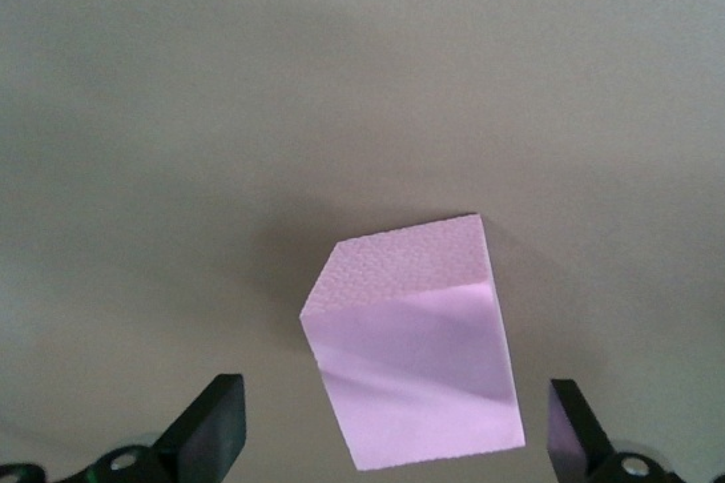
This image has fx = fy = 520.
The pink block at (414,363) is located 20mm from the end effector's fingertips.
